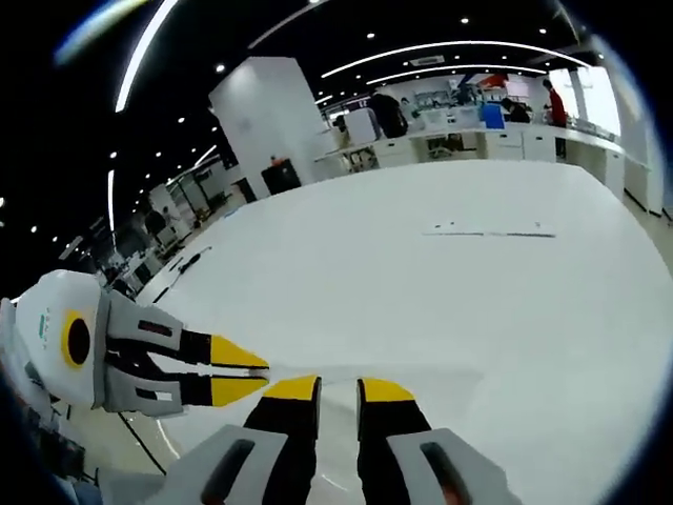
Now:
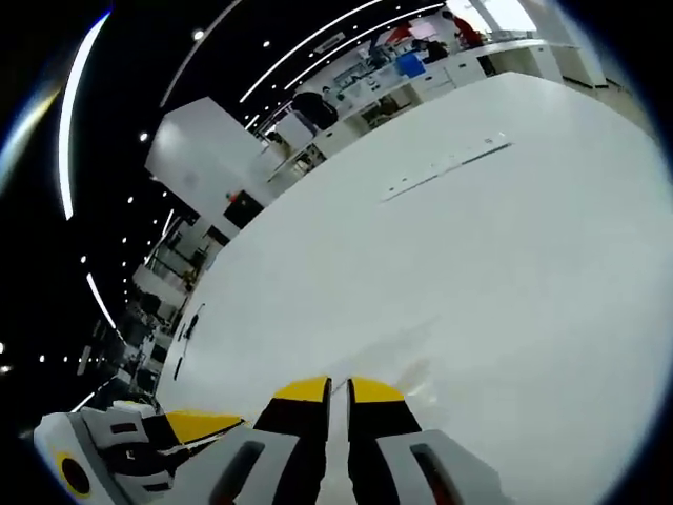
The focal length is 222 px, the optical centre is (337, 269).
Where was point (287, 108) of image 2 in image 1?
[361, 102]
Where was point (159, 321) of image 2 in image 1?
[156, 243]
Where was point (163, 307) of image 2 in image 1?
[165, 232]
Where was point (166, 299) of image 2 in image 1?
[171, 225]
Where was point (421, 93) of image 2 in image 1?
[490, 146]
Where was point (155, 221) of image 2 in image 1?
[193, 149]
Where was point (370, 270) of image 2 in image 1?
[392, 290]
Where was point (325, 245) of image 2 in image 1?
[356, 248]
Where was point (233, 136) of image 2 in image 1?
[301, 105]
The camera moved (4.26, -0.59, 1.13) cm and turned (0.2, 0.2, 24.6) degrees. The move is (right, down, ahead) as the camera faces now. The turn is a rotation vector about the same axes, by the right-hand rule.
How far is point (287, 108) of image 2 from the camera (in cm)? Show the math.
Same point in image 1: (361, 102)
Lens distortion: too large to triangulate
Estimated depth ≈ 426.6 cm
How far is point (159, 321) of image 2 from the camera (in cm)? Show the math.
Same point in image 1: (156, 243)
Lens distortion: too large to triangulate
Estimated depth ≈ 414.7 cm
